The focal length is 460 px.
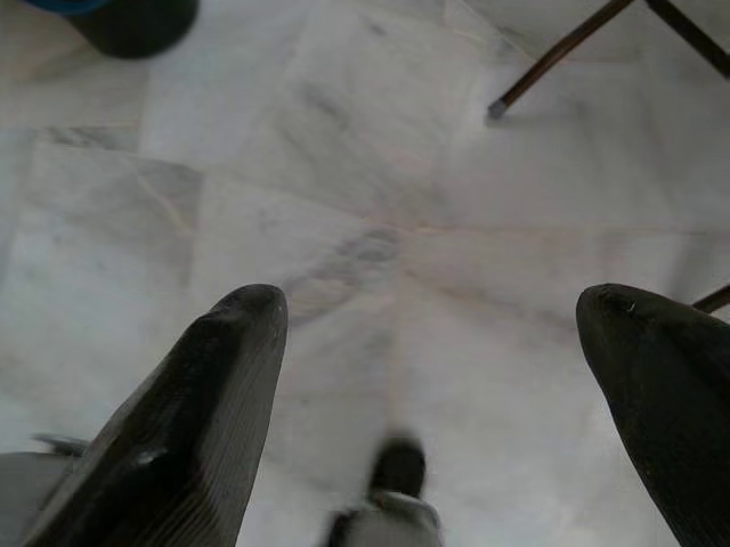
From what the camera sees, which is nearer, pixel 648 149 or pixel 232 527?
pixel 232 527

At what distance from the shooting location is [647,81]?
822 mm

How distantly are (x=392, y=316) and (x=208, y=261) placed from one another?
30.8cm

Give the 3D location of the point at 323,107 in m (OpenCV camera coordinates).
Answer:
(-0.064, -0.271, 0.779)

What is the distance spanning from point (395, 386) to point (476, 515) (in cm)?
20.3

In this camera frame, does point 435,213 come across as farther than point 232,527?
Yes

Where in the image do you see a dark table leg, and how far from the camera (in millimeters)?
(559, 51), 706 millimeters

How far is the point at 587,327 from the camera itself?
0.096m

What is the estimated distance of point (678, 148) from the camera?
0.810 meters

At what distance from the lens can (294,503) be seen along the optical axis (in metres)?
0.640

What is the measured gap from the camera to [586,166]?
0.778 meters

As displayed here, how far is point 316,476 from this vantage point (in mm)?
644

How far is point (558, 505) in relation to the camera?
615mm

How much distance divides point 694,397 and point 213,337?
6.9 cm

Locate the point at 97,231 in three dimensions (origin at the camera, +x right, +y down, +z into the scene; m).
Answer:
(-0.457, -0.060, 0.790)

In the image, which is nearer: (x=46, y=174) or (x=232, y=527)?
(x=232, y=527)

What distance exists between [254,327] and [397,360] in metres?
0.612

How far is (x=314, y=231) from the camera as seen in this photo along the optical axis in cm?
72.2
